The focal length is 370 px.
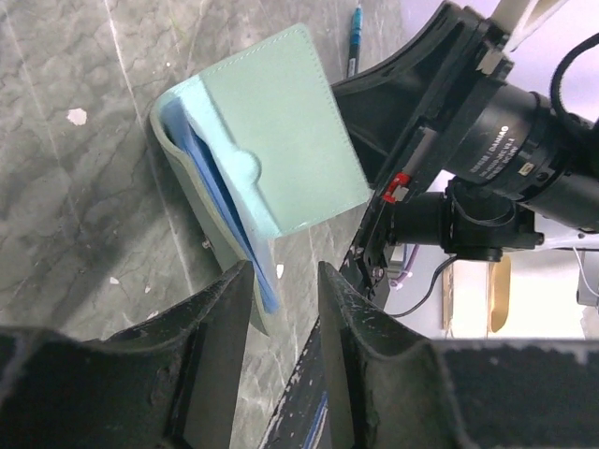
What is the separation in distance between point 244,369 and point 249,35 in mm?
211

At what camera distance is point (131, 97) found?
162 mm

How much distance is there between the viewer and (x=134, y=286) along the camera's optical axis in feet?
0.542

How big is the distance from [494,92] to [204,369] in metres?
0.169

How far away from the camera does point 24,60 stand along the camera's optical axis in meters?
0.127

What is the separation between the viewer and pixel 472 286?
85.3 cm

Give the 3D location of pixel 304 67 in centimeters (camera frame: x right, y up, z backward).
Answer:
(0.3, 7.6, -17.4)

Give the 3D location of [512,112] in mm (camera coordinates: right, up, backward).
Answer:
(109, 58, -185)

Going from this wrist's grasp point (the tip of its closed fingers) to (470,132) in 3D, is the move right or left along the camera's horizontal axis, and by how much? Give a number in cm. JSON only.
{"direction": "right", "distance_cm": 8.8}

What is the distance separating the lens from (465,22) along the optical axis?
0.165 meters

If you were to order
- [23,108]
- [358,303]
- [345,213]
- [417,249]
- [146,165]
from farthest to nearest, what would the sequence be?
[417,249] > [345,213] > [146,165] > [23,108] > [358,303]

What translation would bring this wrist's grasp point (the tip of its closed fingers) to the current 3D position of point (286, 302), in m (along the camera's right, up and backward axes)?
(-0.010, -0.037, -0.123)

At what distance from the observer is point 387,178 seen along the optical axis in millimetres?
213

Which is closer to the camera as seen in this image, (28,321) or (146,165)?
(28,321)

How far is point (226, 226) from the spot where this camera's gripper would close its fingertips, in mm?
50

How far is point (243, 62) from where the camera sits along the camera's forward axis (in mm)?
168

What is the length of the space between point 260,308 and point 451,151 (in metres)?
0.130

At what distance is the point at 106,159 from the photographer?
153mm

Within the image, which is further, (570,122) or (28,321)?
(570,122)

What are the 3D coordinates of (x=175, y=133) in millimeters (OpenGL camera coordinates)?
(-57, 43, -168)

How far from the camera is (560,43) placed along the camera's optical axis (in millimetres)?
493

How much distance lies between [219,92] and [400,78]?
0.093 m

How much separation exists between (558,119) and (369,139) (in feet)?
0.320

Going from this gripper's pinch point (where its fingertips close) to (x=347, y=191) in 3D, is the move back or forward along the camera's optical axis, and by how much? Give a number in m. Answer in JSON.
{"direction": "forward", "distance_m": 0.050}

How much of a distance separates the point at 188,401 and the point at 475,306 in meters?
0.919

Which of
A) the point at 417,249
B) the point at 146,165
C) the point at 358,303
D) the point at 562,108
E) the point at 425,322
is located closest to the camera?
the point at 358,303

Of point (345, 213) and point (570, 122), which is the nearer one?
point (570, 122)
